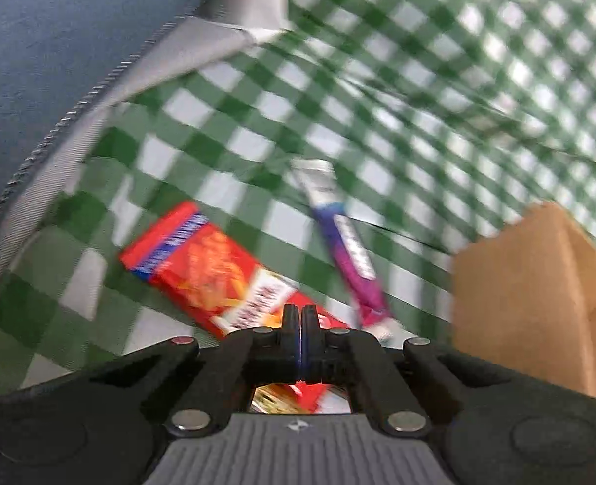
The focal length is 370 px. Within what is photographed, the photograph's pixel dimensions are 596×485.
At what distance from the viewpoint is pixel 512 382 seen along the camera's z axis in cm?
7.1

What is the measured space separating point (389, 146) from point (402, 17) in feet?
0.554

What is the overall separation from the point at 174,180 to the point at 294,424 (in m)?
0.214

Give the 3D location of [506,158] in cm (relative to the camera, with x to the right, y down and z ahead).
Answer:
(32.9, -12.8, 50.1)

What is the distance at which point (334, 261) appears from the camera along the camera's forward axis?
28.7 cm

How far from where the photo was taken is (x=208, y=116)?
28.4 cm

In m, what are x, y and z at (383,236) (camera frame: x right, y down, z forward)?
(0.078, -0.005, 0.333)

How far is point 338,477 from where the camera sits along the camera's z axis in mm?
51

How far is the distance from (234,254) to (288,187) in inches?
3.59

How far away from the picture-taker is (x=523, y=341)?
0.242m

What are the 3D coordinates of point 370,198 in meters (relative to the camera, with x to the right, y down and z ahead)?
(0.068, -0.041, 0.341)

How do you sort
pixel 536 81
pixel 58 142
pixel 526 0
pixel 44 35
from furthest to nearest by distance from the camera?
pixel 536 81, pixel 526 0, pixel 58 142, pixel 44 35

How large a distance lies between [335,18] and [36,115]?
0.384 metres

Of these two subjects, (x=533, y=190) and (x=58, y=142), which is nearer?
(x=58, y=142)

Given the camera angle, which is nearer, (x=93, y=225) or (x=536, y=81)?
(x=93, y=225)

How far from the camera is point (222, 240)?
23.0 centimetres

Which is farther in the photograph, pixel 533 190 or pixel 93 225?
pixel 533 190

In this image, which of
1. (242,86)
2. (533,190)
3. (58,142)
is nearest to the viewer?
(58,142)

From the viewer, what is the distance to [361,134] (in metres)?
0.385

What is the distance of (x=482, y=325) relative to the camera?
11.48 inches

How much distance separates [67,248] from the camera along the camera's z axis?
15.7 centimetres

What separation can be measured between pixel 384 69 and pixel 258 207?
292 mm

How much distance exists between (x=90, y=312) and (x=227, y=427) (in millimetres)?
128
